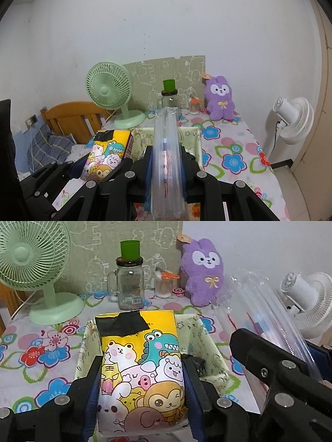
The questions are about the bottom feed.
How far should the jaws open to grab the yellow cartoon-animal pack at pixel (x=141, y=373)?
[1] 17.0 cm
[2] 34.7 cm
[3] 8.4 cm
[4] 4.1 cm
4
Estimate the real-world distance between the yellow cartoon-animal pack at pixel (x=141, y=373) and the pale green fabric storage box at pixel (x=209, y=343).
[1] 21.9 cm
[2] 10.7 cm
1
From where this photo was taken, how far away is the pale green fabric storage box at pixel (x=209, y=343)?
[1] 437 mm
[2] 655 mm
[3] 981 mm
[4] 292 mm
4
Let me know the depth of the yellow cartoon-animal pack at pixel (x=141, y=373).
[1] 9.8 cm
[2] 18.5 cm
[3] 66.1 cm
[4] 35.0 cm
1
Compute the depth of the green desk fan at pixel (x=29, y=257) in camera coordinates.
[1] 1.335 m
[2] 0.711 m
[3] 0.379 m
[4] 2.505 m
3
